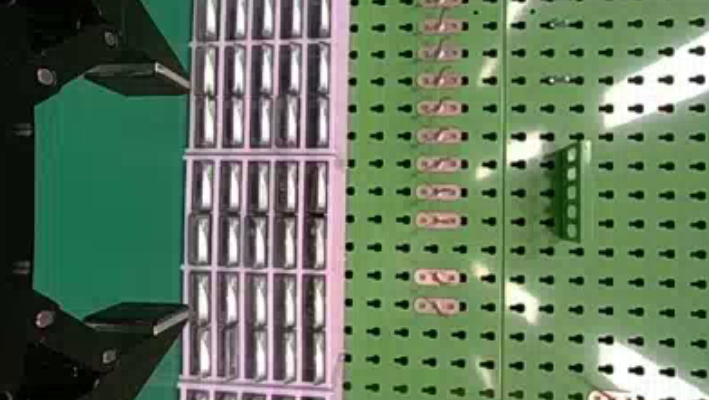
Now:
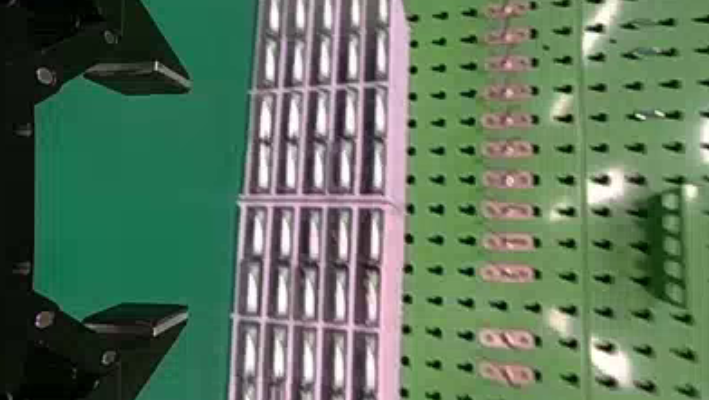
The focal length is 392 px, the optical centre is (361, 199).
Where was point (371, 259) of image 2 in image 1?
[318, 208]
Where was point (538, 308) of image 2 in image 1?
[464, 249]
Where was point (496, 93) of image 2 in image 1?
[430, 54]
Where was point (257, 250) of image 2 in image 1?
[206, 203]
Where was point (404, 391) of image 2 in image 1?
[348, 329]
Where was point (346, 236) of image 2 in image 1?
[294, 187]
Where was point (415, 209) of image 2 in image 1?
[356, 163]
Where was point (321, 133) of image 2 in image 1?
[265, 87]
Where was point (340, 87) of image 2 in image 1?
[284, 42]
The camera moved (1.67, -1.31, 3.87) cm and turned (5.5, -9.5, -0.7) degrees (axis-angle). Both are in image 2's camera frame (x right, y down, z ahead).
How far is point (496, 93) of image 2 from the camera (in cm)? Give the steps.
In image 1: (430, 54)
Lens distortion: small
With the camera's turn undone = (430, 54) rotated by (-5.5, 9.5, 0.7) degrees = (498, 91)
Disparity in x = 498 − 496 = 2 px, too small to triangulate
Depth by eye ≈ 64.9 cm
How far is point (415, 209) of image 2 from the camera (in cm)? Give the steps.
In image 1: (356, 163)
Lens distortion: small
With the camera's turn undone = (356, 163) rotated by (-5.5, 9.5, 0.7) degrees = (422, 201)
Disparity in y = 201 − 209 = -8 px, too small to triangulate
Depth by eye ≈ 65.8 cm
